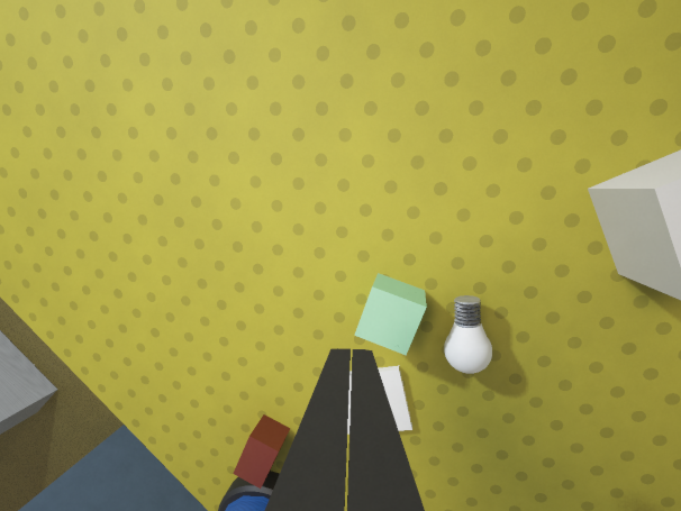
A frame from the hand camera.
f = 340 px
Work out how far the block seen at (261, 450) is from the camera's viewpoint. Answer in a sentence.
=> By my estimate, the block seen at (261, 450) is 26.9 cm from the camera.
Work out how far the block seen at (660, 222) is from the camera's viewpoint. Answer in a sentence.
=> By my estimate, the block seen at (660, 222) is 15.5 cm from the camera.
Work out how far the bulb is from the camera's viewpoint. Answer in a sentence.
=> By my estimate, the bulb is 21.6 cm from the camera.
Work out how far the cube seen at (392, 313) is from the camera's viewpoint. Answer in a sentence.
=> By my estimate, the cube seen at (392, 313) is 21.2 cm from the camera.
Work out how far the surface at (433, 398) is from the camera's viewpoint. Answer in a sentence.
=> By my estimate, the surface at (433, 398) is 25.9 cm from the camera.
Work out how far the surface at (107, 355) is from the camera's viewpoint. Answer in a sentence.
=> By my estimate, the surface at (107, 355) is 31.2 cm from the camera.
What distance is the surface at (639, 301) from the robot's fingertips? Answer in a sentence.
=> The straight-line distance between the gripper tips and the surface at (639, 301) is 21.0 cm.
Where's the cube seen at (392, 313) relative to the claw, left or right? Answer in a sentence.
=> Measured against the claw, the cube seen at (392, 313) lies right.
